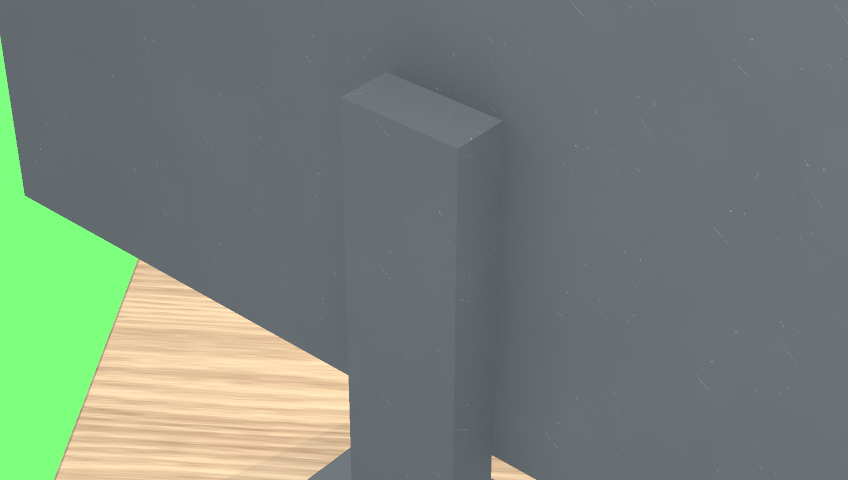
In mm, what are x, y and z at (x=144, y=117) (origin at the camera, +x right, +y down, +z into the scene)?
(-123, -54, 755)

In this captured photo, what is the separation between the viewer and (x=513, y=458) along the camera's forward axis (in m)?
0.687

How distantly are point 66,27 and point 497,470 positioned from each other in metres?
0.308

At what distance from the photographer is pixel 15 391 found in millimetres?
1883

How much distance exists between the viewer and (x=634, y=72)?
21.92 inches

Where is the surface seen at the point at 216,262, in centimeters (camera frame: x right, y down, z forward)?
(-9.3, 1.0, 76.7)

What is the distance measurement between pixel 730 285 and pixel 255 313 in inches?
10.40

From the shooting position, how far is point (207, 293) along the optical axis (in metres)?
0.783

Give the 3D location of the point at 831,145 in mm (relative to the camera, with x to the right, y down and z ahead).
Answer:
(123, -29, 518)

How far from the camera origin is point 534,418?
667 millimetres

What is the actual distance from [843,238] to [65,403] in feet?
4.741

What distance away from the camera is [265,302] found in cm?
75.5

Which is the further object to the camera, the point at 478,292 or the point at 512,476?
the point at 512,476

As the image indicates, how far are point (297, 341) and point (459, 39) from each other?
0.200 m

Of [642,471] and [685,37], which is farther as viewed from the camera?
[642,471]

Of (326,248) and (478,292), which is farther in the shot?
(326,248)

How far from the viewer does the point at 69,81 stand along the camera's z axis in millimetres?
782

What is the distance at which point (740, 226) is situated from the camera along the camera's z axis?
55.6 cm

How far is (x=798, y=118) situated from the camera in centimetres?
52.2

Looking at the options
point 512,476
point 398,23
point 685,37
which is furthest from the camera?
point 512,476

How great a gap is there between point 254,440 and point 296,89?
26.9 cm

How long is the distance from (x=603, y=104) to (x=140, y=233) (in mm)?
301

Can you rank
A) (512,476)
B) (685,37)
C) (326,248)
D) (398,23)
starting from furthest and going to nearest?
(512,476), (326,248), (398,23), (685,37)
